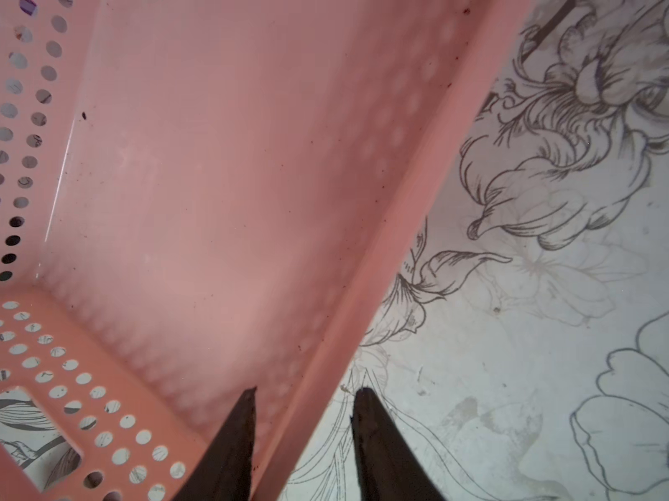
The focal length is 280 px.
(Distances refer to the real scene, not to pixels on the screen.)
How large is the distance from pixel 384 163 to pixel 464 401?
11.3cm

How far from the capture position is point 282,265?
158mm

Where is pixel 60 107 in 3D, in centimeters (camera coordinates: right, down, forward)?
(-19.3, -9.4, 17.8)

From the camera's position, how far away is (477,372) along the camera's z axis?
140 millimetres

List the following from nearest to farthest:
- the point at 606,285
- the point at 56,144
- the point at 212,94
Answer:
the point at 606,285 → the point at 212,94 → the point at 56,144

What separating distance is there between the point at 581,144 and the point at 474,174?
39 millimetres

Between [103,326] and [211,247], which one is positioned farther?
[103,326]

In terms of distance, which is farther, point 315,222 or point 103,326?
point 103,326

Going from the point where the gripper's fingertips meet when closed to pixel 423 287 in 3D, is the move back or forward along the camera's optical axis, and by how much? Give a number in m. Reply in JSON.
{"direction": "forward", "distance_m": 0.047}

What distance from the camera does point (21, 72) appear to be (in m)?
0.152

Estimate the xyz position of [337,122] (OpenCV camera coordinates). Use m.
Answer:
(0.001, -0.061, 0.143)

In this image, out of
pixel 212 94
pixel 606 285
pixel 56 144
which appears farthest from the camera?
pixel 56 144

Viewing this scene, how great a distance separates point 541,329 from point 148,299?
22.7cm

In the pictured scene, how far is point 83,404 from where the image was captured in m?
0.160

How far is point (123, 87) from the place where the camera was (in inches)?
6.89

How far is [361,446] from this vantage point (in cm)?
8.0

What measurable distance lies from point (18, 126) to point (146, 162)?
8.3 cm

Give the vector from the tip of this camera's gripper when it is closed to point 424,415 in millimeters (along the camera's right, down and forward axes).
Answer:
(53, 28, 52)

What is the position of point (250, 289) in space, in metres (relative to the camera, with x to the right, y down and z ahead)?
(-0.051, 0.021, 0.165)

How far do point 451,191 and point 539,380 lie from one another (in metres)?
0.086

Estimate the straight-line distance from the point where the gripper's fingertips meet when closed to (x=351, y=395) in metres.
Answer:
0.068

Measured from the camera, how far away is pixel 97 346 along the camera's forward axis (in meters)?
0.195

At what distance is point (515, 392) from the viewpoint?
0.448 feet

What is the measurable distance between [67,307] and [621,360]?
1.124ft

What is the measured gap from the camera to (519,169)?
12.9 centimetres

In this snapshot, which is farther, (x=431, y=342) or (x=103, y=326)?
(x=103, y=326)

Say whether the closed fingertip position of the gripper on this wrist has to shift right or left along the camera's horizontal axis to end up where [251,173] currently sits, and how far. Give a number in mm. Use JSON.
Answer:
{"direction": "left", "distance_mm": 39}
